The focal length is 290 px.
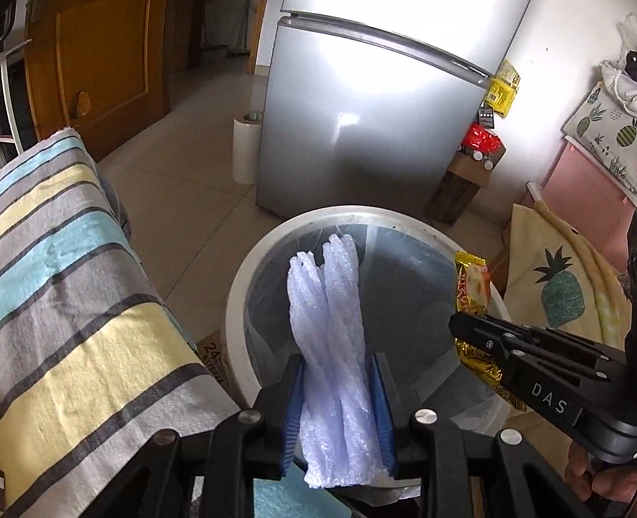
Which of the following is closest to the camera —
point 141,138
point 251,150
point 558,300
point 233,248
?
point 558,300

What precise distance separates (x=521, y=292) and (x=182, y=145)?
137.5cm

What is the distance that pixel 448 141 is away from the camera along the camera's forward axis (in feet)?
1.835

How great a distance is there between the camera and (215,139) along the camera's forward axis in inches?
48.10

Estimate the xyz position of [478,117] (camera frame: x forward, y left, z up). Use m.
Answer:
(0.777, -0.526, 0.495)

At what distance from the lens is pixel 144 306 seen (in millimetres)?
132

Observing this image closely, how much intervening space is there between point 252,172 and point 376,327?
813 millimetres

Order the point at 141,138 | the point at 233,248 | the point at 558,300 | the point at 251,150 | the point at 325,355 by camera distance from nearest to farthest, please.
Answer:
the point at 325,355 < the point at 558,300 < the point at 233,248 < the point at 251,150 < the point at 141,138

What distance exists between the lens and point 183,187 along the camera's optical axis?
96.2 cm

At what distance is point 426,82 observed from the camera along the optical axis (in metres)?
0.480

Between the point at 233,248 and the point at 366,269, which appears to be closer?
the point at 366,269

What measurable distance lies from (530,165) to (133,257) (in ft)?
4.395

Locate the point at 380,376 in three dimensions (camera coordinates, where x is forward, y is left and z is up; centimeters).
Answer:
(9.4, -2.2, -4.2)

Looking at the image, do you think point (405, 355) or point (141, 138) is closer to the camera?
point (405, 355)

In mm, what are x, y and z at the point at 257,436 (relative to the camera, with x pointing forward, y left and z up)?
(67, 17, -48)

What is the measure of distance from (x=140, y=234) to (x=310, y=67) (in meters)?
0.690

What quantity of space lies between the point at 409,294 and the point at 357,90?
1.554 feet

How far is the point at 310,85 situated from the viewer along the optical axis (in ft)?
1.862

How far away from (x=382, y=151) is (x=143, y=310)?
62.5 cm

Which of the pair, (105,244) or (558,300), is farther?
(558,300)

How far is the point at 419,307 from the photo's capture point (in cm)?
30.9

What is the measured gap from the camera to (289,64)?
0.544m

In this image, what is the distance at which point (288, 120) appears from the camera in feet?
2.141
